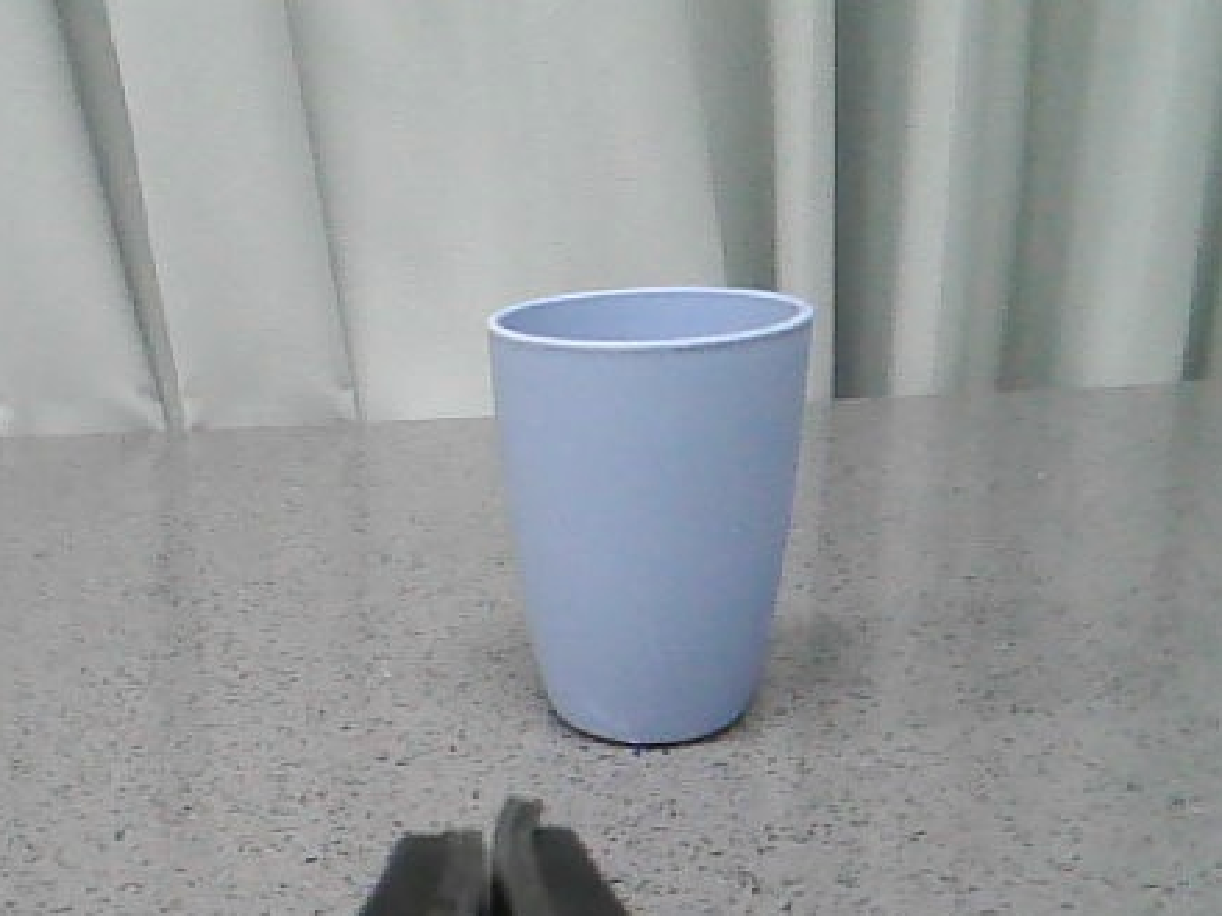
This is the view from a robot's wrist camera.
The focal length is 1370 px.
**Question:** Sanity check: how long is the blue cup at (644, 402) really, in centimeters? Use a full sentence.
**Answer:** The actual length of the blue cup at (644, 402) is close to 12.1 centimetres.

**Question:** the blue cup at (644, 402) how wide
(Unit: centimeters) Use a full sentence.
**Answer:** For the blue cup at (644, 402), the width is 6.7 centimetres.

